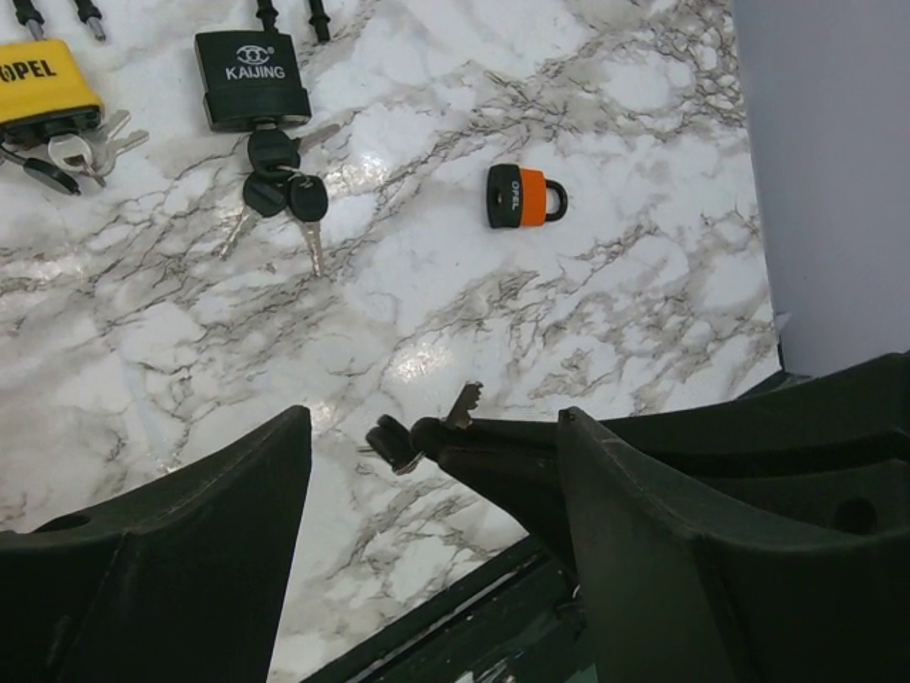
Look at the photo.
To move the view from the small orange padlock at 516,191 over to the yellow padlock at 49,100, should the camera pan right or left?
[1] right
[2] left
[2]
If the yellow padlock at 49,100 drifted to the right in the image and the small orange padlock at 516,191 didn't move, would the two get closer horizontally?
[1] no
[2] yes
[2]
